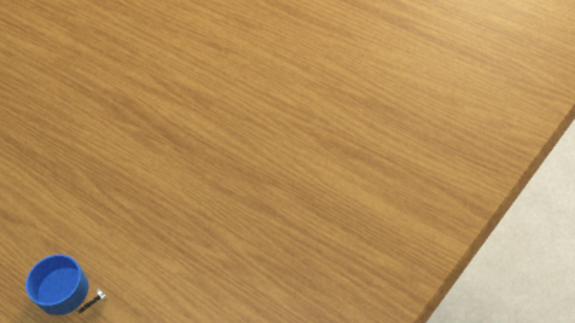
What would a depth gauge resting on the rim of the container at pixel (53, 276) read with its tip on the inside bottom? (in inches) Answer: 0.9 inches
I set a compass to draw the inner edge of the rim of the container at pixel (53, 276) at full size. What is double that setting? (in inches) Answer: 2.1 inches
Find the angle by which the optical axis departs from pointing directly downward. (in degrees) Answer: 37°
